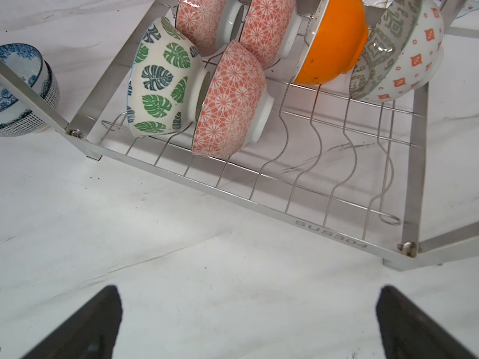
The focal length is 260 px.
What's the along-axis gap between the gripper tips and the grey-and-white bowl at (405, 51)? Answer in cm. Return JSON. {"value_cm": 18.9}
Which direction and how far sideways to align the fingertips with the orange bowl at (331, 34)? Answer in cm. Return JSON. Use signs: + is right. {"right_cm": 8.0}
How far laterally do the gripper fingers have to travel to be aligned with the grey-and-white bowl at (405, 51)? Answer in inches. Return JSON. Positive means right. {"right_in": 5.5}
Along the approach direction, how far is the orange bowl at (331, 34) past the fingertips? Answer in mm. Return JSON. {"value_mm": 215}
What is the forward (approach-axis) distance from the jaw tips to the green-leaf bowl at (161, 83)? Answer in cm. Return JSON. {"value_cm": 17.3}
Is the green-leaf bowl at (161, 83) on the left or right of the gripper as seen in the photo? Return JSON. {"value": "left"}
